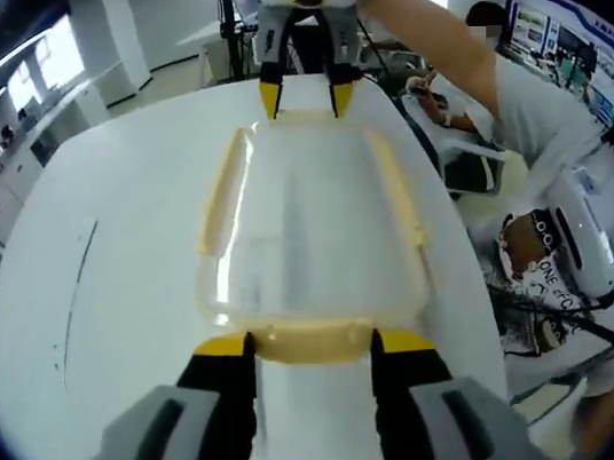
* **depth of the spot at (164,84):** 2719 millimeters
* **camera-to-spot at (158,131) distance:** 446 millimeters
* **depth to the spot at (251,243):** 210 millimeters
